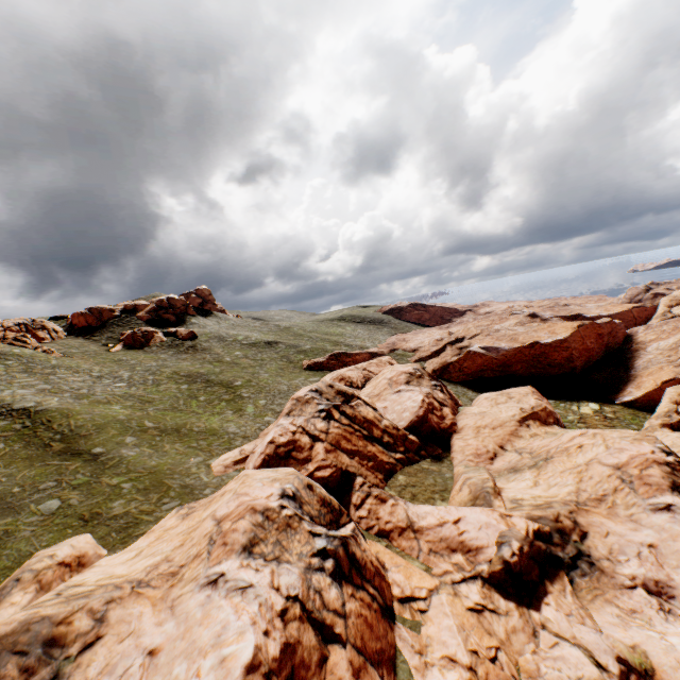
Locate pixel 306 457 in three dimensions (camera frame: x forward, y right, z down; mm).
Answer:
(28609, -2816, 9879)

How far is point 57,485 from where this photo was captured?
25.9m

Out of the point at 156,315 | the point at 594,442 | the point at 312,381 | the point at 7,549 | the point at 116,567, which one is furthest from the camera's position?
the point at 156,315

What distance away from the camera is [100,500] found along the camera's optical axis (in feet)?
82.1

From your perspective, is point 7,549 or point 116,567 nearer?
point 116,567

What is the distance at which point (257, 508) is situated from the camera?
18.1 m

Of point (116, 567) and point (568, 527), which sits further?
point (568, 527)

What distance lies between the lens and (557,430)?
36125 mm

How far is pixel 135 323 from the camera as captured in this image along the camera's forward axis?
222 feet

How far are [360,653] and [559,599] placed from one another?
1270cm

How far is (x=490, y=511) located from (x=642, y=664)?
9.34 metres

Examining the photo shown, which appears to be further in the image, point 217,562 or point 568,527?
point 568,527

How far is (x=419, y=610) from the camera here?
19109 millimetres

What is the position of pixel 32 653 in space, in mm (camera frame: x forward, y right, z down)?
(13719, -12411, 12668)

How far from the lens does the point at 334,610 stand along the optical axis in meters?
14.7

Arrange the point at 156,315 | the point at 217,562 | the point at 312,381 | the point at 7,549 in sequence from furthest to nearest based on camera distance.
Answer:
the point at 156,315 → the point at 312,381 → the point at 7,549 → the point at 217,562

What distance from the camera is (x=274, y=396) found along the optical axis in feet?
153

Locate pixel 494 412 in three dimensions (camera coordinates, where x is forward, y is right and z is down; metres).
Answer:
(40.91, 18.60, 8.76)

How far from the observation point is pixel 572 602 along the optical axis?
19188 millimetres

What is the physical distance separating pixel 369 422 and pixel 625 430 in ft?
72.6

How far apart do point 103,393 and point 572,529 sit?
4857 cm

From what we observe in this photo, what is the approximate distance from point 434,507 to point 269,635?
664 inches

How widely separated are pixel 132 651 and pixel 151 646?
3.01 feet
